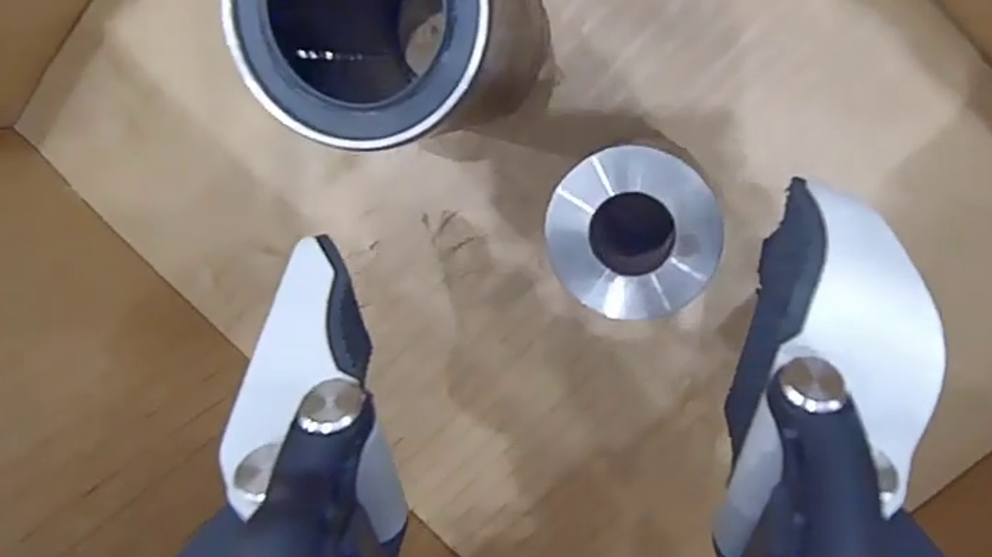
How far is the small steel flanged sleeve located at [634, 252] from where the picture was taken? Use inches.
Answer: 6
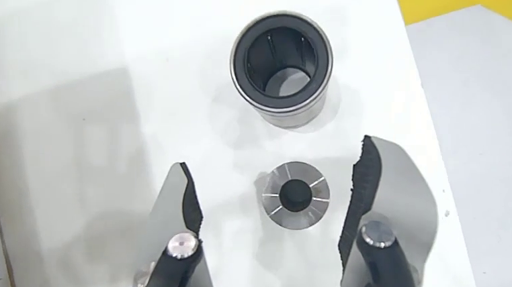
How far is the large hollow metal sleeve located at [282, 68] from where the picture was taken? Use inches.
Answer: 8
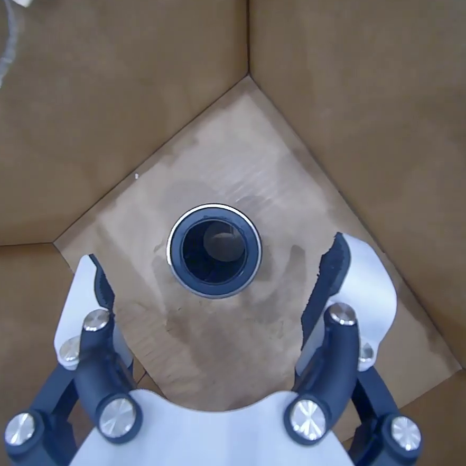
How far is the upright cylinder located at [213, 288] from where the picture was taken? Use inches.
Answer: 5
